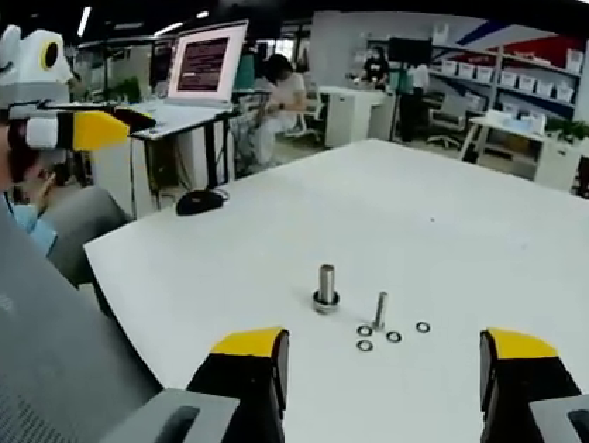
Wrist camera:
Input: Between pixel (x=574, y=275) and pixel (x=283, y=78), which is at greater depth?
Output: Pixel (x=283, y=78), by depth.
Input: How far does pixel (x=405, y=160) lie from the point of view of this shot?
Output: Its depth is about 1.01 m.
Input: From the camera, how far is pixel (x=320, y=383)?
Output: Roughly 0.29 m.
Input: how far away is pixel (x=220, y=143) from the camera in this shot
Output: 2.16 m, roughly.
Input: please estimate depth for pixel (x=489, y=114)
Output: Roughly 2.65 m.
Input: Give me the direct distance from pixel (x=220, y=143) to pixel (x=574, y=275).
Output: It's about 2.21 m.
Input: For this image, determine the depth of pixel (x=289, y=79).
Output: Around 2.45 m.
